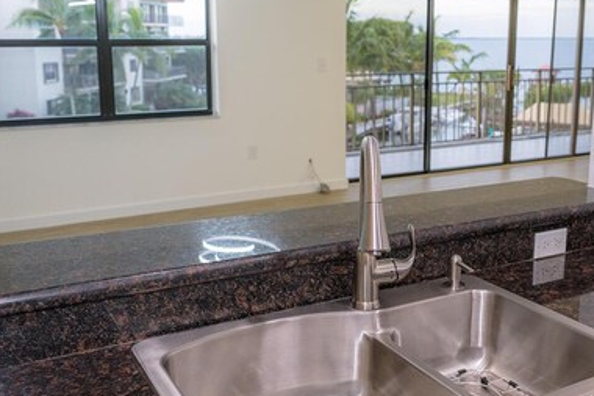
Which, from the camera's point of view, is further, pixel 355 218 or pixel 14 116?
pixel 14 116

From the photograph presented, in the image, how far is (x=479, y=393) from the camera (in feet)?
4.60

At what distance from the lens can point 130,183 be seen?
5681mm

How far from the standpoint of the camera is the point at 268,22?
5.94m

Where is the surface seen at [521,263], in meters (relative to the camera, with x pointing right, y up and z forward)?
(0.58, -0.17, 1.70)

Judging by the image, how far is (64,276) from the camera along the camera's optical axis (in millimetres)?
1265

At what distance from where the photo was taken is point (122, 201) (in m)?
5.67

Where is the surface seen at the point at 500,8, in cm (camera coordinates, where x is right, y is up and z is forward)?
(231, 214, 727)

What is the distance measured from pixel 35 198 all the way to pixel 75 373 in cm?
455

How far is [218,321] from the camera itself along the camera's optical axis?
52.9 inches

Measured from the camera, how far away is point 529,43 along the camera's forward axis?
7.59 m

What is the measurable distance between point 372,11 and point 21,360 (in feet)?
19.5

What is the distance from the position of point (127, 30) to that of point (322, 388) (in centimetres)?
480

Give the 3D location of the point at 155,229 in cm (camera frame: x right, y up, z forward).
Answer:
(-33, -7, 159)

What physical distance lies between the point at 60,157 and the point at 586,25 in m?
6.26

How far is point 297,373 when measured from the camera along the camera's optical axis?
136cm

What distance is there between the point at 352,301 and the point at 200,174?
463 centimetres

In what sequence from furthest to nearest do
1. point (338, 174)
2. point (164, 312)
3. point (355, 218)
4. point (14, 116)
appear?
point (338, 174), point (14, 116), point (355, 218), point (164, 312)

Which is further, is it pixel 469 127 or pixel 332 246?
pixel 469 127

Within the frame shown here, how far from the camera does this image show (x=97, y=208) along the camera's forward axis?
18.4 ft

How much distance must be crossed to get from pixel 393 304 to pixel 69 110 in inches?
182

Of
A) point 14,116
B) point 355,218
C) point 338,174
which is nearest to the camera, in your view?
point 355,218
